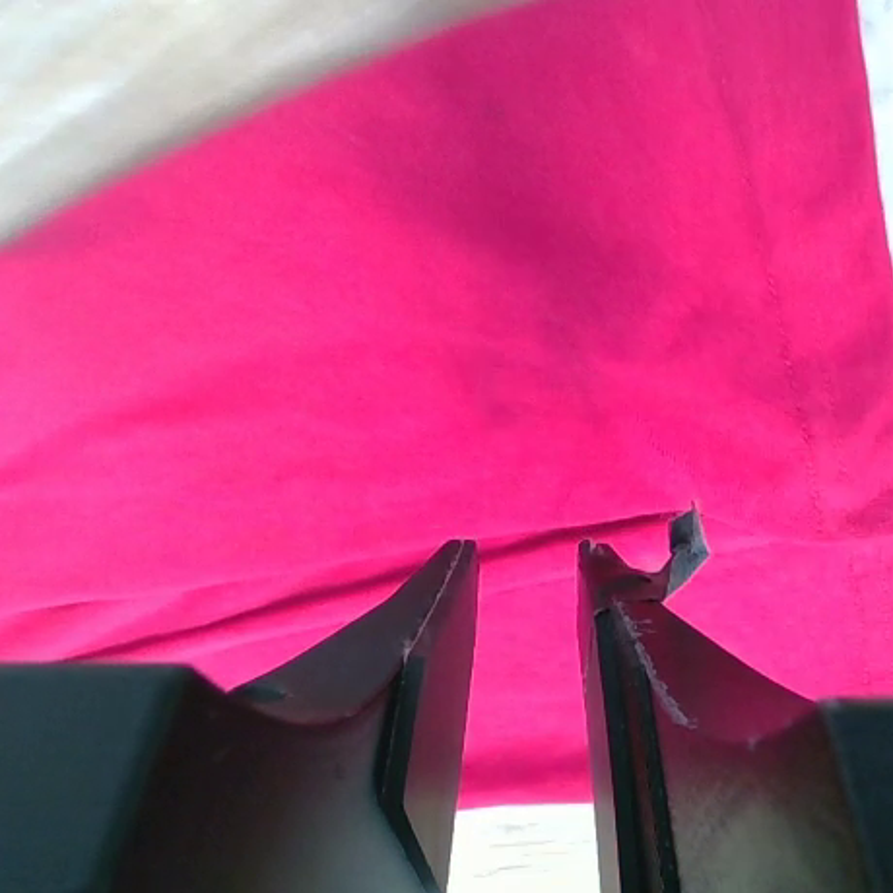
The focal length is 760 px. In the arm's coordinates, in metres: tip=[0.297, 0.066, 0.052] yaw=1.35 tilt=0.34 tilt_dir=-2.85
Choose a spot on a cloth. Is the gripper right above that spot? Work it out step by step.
Cloth: pixel (538, 282)
Going straight down, the gripper lands at: (556, 449)
Offset right in the image ≈ -0.004 m
Offset up in the image ≈ 0.042 m
Image right, in the arm's axes = (cos(yaw), sin(yaw)) = (cos(1.35), sin(1.35)) = (0.219, 0.976)
Image up, in the arm's axes = (-sin(yaw), cos(yaw)) = (-0.976, 0.219)
Move = offset right · image right + offset up · image up = -0.004 · (0.219, 0.976) + 0.042 · (-0.976, 0.219) = (-0.042, 0.005) m
Target = tip + move = (0.297, 0.066) + (-0.042, 0.005) = (0.255, 0.071) m
Distance to move = √((-0.042)² + 0.005²) = 0.042 m
Lined up (within 0.02 m)? 0.042 ≥ 0.02, so no
